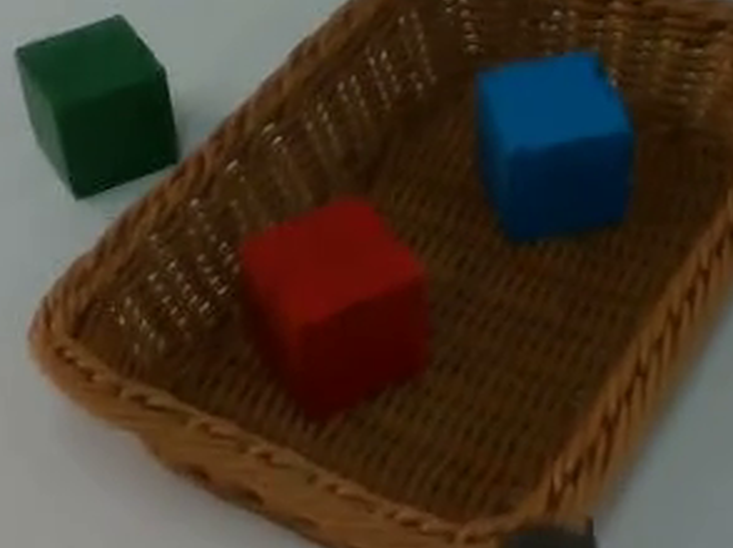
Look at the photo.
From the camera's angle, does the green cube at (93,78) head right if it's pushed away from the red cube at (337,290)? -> no
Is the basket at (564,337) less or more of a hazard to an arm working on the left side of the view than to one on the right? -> less
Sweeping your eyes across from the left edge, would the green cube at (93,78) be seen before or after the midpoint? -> before
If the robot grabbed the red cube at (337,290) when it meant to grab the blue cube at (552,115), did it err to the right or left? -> left
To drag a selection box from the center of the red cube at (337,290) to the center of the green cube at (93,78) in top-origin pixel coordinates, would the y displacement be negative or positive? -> negative
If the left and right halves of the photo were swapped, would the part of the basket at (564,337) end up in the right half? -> no
